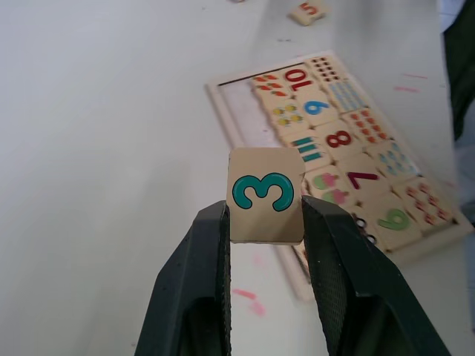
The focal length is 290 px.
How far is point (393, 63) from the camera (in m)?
0.280
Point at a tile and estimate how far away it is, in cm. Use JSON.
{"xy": [314, 153], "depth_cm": 22.3}
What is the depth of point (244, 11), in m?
0.322
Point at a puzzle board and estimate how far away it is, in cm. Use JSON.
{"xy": [304, 103], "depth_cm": 24.9}
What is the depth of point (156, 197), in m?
0.212
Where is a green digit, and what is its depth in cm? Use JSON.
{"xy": [398, 222], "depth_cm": 19.6}
